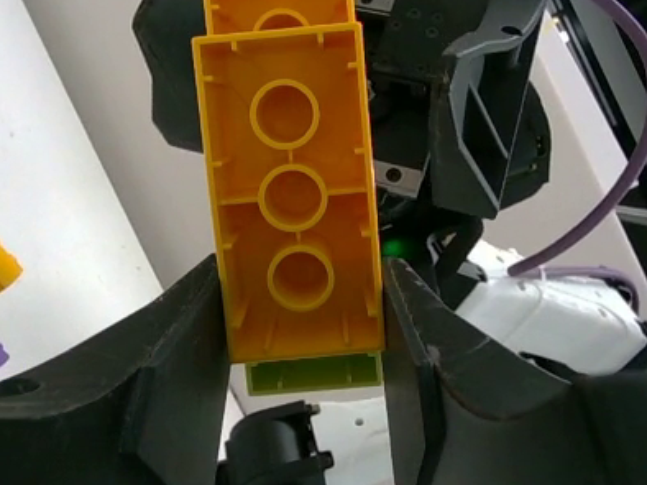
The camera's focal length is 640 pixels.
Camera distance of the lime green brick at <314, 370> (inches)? It's 5.5 in away.
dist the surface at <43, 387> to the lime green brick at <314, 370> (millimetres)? About 71 mm, straight-line.
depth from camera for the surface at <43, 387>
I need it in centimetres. Approximately 7.7 cm.
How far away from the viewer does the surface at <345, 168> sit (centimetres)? 12.6 cm or so.
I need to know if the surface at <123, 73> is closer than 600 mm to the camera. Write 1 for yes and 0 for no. 0
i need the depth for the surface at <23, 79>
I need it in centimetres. Roughly 66.2 cm from the viewpoint.
